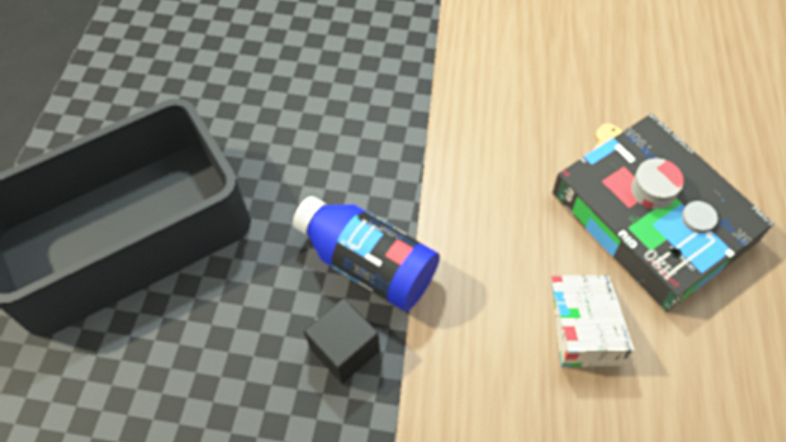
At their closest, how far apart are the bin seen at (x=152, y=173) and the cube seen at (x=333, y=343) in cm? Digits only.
11.6
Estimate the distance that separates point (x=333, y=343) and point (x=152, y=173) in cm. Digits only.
24.4
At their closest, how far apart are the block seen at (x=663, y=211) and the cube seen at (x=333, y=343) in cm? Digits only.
20.3
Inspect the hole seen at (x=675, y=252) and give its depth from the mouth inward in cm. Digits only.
1.1
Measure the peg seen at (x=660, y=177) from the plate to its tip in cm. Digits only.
1.9
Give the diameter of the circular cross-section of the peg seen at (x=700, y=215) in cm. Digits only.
2.6
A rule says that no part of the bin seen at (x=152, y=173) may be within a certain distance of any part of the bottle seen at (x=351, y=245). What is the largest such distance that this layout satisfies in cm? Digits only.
4.4
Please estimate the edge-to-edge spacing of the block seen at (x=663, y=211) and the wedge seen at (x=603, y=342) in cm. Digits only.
1.5
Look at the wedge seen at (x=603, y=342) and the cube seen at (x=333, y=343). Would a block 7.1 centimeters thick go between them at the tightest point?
Yes
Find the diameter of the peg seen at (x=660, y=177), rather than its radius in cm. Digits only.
3.7
